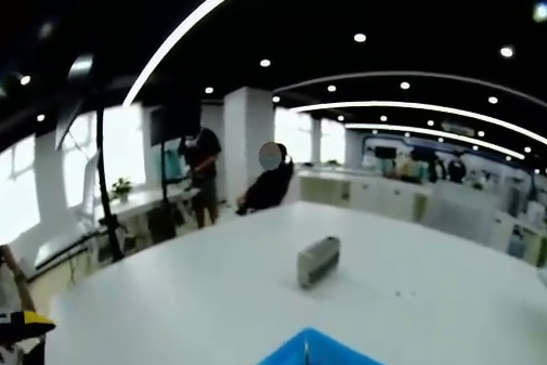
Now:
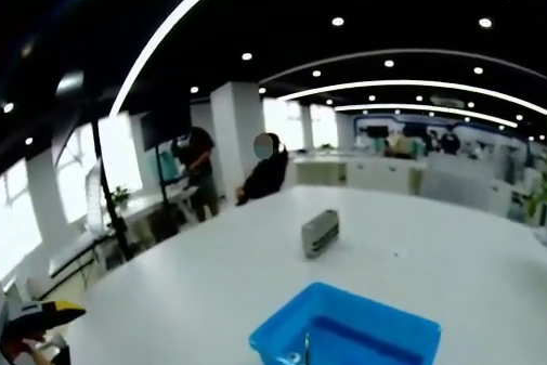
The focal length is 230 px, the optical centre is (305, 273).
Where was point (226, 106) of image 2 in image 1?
[239, 111]
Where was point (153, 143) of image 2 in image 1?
[159, 139]
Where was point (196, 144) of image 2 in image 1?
[203, 147]
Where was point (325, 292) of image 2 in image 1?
[317, 341]
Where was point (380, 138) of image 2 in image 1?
[388, 159]
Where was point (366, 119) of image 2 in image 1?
[375, 139]
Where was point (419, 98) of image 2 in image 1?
[430, 122]
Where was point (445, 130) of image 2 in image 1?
[453, 157]
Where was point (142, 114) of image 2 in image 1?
[154, 107]
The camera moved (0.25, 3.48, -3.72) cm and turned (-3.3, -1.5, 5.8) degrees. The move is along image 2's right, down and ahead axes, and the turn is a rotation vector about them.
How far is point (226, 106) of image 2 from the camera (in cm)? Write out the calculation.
In image 1: (239, 111)
Lens distortion: too large to triangulate
Depth by eye ≈ 294.2 cm
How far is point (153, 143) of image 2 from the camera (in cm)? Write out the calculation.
In image 1: (159, 139)
Lens distortion: too large to triangulate
Depth by eye ≈ 122.1 cm
